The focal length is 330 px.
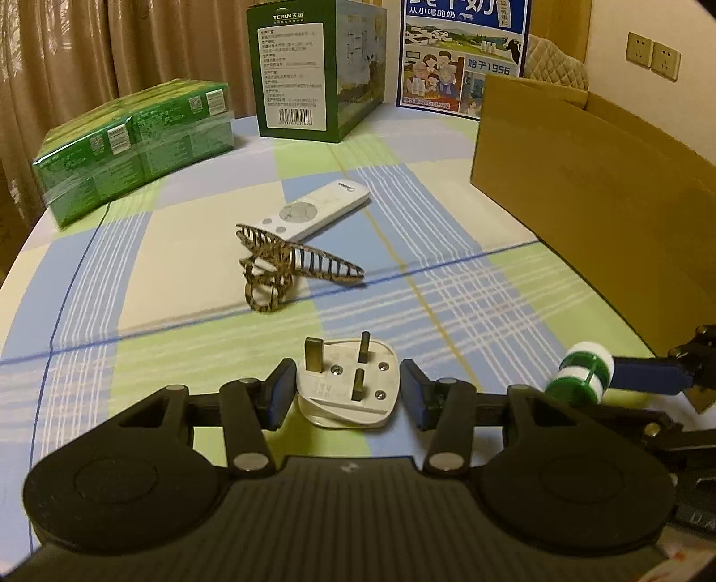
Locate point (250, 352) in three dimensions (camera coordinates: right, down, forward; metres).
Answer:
(-0.060, 0.040, 0.193)

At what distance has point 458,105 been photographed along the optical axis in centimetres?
52.5

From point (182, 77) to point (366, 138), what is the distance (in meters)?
1.072

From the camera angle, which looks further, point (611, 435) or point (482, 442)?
point (482, 442)

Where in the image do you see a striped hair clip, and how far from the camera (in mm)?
(287,269), 234 mm

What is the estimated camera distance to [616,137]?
0.528 ft

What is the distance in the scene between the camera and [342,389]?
0.148 meters

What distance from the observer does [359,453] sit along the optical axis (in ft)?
0.486

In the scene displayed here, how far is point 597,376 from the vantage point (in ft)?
0.395

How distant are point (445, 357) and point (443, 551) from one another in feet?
0.523

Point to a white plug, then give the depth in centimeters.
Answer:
(347, 387), 14.9 centimeters

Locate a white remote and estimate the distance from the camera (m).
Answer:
(313, 213), 0.270 m

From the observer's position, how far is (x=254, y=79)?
382 mm

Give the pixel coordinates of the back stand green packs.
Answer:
[134,143]

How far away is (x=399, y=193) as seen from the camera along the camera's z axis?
324 millimetres

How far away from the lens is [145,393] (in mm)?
167

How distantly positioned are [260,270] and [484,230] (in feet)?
0.644

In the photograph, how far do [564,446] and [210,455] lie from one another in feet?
0.508

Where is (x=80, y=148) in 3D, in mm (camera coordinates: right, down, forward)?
(-301, -153, 259)

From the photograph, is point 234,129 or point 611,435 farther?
point 234,129

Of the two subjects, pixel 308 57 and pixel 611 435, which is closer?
pixel 611 435
